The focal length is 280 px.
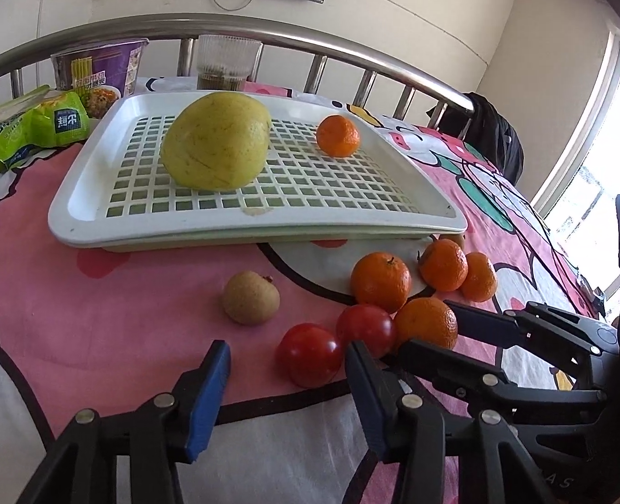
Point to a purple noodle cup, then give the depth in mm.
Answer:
(98,74), 198 mm

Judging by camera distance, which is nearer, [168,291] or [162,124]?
[168,291]

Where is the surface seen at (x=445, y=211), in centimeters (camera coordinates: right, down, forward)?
(13.0, -4.0, 24.4)

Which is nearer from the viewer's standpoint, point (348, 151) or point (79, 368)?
point (79, 368)

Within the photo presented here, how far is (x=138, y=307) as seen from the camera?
0.393 ft

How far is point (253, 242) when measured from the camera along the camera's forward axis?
0.172 metres

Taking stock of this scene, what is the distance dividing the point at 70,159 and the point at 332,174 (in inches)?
9.74

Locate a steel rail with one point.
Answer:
[337,47]

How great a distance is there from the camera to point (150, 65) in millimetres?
1073

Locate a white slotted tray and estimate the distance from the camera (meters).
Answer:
(77, 216), 0.111 meters

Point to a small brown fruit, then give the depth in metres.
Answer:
(250, 298), 0.125 metres

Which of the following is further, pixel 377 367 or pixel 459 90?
pixel 459 90

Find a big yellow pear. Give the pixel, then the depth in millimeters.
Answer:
[216,141], 142 millimeters

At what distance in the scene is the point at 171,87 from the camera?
37.9 cm

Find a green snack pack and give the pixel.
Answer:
(34, 127)

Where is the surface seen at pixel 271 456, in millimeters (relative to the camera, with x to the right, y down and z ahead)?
(-15, 84, 93)

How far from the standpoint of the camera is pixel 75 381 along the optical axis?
8.2cm

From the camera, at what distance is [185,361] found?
11.1 centimetres

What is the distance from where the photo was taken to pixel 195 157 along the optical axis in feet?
0.479

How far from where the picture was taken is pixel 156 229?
0.114 metres

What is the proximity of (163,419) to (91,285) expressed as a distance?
9.9cm

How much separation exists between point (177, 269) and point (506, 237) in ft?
1.397

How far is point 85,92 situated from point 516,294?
1.763ft
